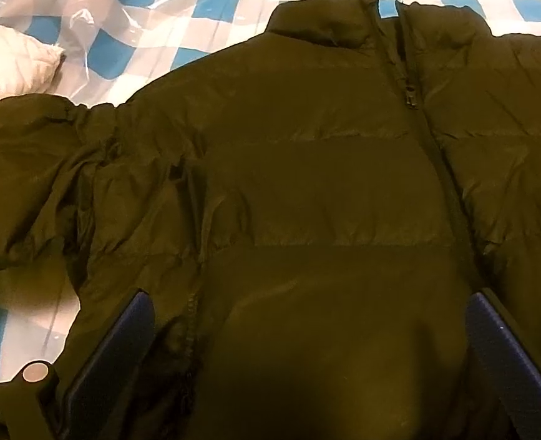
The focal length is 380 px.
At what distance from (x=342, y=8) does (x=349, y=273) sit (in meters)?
0.292

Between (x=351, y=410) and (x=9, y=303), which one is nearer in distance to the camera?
(x=351, y=410)

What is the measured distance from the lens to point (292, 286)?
170mm

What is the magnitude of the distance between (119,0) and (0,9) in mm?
176

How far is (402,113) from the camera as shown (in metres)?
0.294

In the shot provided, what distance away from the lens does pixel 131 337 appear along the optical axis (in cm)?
10.1

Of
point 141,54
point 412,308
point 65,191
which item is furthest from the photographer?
point 141,54

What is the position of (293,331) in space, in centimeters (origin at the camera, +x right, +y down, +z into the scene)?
(0.9, 4.6, 15.5)

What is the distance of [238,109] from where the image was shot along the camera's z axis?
0.303 meters

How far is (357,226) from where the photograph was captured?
20.2 cm

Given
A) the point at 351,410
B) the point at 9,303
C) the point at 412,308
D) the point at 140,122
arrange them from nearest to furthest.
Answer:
the point at 351,410 → the point at 412,308 → the point at 9,303 → the point at 140,122

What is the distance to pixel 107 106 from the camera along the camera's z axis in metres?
0.322

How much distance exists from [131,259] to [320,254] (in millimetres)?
98

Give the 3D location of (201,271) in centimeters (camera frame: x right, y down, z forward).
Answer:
(-3.5, 2.6, 19.1)

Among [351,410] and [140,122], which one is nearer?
[351,410]

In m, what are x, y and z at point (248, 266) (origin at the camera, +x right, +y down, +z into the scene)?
(-0.011, 0.022, 0.183)

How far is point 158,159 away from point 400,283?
0.165 meters

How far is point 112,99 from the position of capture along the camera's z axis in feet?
1.276

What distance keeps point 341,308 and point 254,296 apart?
0.038 metres

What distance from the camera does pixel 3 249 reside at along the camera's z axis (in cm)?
16.7

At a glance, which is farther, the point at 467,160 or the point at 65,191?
the point at 467,160

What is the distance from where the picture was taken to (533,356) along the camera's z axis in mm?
70

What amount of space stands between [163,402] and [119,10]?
462mm
